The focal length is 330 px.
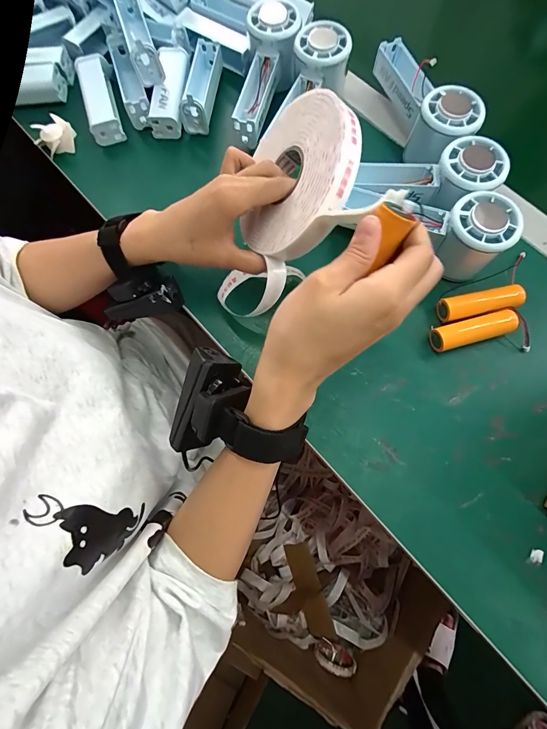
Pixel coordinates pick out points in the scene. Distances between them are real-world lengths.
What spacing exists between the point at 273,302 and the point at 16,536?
0.218 meters

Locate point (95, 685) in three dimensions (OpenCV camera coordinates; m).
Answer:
(-0.084, 0.152, 0.158)

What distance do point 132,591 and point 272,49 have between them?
505 mm

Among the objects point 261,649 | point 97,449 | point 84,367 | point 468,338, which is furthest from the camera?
point 261,649

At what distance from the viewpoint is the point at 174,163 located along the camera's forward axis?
38.0cm

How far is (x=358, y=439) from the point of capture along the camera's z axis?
0.956 ft

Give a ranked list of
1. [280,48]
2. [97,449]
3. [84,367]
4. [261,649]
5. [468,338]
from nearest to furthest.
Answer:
[97,449]
[84,367]
[468,338]
[280,48]
[261,649]

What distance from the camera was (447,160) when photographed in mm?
299

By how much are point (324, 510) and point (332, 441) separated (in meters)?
0.488

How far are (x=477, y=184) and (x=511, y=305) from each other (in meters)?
0.109

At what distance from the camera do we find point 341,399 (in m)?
0.301

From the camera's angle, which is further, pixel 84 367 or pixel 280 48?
pixel 280 48

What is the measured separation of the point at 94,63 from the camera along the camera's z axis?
15.21 inches

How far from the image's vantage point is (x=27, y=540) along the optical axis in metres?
0.162

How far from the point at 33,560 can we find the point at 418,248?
248mm

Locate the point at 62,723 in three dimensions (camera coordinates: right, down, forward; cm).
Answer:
(-8.5, 14.5, 13.5)

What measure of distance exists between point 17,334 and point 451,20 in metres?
0.859

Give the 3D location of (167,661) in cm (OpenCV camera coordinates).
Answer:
(-6.6, 18.5, 20.8)

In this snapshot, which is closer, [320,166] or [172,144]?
[320,166]

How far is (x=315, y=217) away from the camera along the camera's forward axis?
226mm

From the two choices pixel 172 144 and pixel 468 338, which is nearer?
pixel 468 338

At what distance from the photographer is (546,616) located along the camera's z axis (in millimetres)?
255

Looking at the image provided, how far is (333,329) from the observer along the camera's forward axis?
177mm
